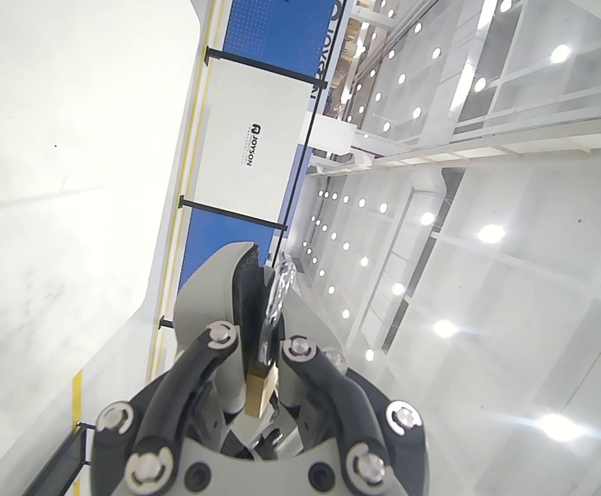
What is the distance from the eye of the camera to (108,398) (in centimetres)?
228.1

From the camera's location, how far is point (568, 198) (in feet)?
25.02

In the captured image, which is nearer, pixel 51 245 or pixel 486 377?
pixel 51 245

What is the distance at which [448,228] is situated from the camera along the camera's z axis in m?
10.02

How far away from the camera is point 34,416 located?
306mm

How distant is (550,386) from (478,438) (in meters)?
2.10

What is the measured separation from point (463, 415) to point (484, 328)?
237.1cm

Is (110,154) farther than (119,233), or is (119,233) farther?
(119,233)

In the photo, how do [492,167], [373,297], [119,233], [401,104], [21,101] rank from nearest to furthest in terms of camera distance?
1. [21,101]
2. [119,233]
3. [492,167]
4. [373,297]
5. [401,104]

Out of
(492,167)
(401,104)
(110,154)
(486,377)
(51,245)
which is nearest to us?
(51,245)

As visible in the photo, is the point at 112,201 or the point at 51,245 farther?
the point at 112,201

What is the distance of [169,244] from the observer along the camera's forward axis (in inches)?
128.11

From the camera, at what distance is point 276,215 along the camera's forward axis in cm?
330.2

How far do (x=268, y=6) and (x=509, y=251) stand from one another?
8542 mm

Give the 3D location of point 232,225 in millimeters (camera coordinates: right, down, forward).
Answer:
(-764, -260, 3282)

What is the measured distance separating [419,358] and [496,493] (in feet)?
12.05

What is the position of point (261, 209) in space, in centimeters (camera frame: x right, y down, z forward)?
(-43.5, -42.3, 327.6)

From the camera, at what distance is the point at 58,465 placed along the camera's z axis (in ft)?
4.73

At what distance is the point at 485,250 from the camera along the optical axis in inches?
348.36

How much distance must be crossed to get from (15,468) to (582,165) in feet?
35.18

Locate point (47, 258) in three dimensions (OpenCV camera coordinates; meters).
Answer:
(-0.262, 0.009, 0.269)

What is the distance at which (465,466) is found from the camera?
708.1 cm

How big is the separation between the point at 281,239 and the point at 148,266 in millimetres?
2770
